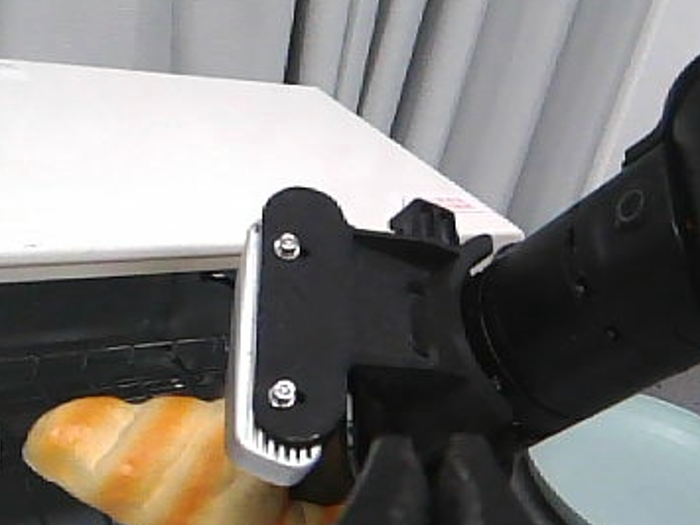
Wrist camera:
Checking: how far is the bread at 148,470 from my camera right now? (Unit: m)
0.402
0.5 m — is pixel 626,320 closer than that to the camera?
yes
From this vantage point, how far off is pixel 164,178? (Unit: m)
0.425
How far is pixel 535,121 from where the picture was taken? (Unit: m)
0.896
